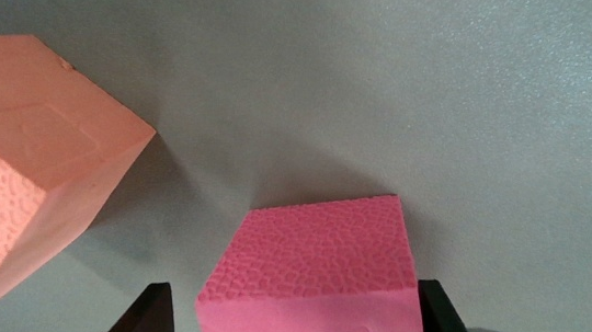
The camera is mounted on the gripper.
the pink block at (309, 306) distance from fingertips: 5.5 centimetres
